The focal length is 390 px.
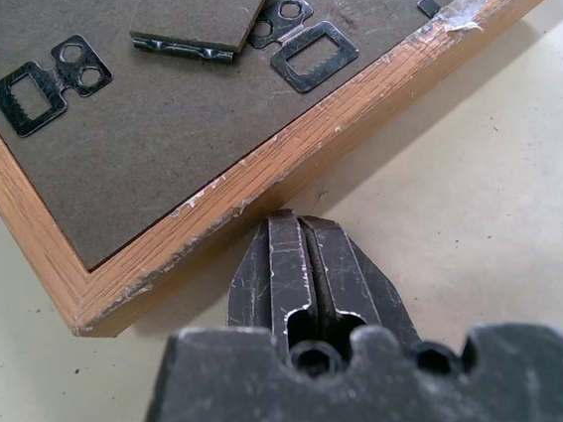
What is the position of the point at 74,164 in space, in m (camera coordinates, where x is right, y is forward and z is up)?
(-0.053, 0.098, 0.012)

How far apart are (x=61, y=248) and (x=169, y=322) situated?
0.04 m

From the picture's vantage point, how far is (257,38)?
109 millimetres

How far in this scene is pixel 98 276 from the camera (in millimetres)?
87

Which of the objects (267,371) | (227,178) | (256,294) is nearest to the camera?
(267,371)

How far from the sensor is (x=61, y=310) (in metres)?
0.09

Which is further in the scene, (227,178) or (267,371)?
(227,178)

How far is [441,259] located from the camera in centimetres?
11.3

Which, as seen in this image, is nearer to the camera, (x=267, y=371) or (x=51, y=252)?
(x=267, y=371)

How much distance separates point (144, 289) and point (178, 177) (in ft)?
0.09

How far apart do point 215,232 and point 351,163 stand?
55mm

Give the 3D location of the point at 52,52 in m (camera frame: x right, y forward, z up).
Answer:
(-0.066, 0.111, 0.046)

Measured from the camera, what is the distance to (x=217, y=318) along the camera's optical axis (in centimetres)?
10.9

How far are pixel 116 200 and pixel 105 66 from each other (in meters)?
0.04

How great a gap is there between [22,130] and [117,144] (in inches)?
1.15

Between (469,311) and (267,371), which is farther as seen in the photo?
(469,311)

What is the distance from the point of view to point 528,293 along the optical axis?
109 millimetres

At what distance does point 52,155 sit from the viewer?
10.0 centimetres

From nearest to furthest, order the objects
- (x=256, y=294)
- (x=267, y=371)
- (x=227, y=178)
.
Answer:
(x=267, y=371), (x=256, y=294), (x=227, y=178)

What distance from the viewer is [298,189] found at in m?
0.10

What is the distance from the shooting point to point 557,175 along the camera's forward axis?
0.397 feet

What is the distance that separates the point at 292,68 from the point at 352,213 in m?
0.05

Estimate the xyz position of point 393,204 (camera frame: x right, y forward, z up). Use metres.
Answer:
(0.034, 0.120, 0.002)
